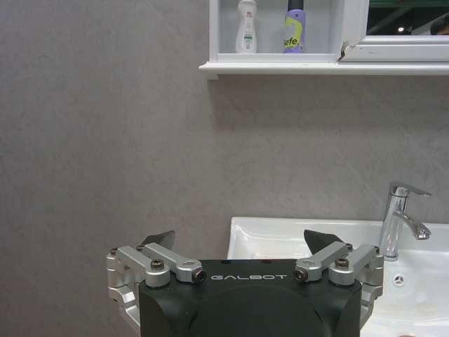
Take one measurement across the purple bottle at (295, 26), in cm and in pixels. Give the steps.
True span ≈ 4.2 cm
Endpoints: (285, 26), (304, 27)
Apparent span = √((304 - 285)² + (27 - 26)²) = 19 px
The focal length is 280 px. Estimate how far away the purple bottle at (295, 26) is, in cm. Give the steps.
Depth = focal length × true span / apparent span = 280 × 4.2 / 19 = 61.9 cm
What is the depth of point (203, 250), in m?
0.809
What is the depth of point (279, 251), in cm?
70.8
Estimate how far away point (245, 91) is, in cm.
71.0
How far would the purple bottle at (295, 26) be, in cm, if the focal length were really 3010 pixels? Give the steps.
Depth = focal length × true span / apparent span = 3010 × 4.2 / 19 = 665.4 cm
